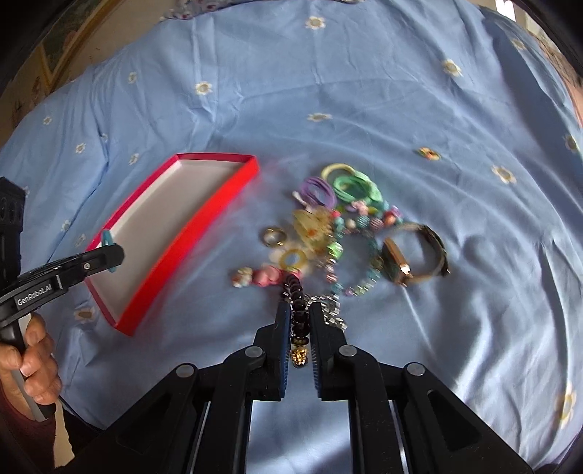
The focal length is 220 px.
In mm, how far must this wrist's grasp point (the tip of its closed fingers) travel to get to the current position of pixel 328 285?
56

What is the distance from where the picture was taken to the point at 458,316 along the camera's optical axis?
0.130 m

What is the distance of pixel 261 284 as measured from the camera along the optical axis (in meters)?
0.184

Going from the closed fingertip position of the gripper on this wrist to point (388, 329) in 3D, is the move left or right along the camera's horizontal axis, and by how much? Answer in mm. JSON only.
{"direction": "right", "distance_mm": 64}

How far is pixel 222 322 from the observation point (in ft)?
0.554

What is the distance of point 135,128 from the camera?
1.688ft

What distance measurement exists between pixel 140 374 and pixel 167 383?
158 mm

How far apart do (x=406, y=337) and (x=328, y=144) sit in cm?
25.9

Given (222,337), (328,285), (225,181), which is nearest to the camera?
(222,337)

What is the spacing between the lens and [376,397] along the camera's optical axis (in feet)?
0.162

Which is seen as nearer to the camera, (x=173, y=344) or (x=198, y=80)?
(x=173, y=344)

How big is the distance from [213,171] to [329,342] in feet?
1.138

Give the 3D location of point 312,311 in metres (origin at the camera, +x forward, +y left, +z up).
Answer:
(0.106, -0.008, -0.030)

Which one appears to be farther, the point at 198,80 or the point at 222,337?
the point at 198,80

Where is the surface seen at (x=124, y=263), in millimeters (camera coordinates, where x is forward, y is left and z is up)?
(254, 249, -20)

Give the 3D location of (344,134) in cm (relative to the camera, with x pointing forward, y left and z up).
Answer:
(31.1, -7.5, 18.0)

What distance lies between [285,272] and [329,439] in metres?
0.134

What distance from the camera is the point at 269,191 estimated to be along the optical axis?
27.3 cm

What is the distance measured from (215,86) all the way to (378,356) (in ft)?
2.033

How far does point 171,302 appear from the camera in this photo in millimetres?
194

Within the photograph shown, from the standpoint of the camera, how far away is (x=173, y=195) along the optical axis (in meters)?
0.327

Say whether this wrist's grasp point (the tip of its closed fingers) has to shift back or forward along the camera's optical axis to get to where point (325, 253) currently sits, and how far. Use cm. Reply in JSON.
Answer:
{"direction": "forward", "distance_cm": 7.1}

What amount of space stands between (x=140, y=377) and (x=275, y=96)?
0.549 meters

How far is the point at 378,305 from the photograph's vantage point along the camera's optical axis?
15.7 cm

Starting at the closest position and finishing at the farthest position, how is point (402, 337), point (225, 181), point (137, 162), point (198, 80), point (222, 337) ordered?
point (402, 337) → point (222, 337) → point (225, 181) → point (198, 80) → point (137, 162)

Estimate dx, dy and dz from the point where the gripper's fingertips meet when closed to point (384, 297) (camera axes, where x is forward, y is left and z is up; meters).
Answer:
(0.031, -0.066, 0.000)

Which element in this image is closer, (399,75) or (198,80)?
(399,75)
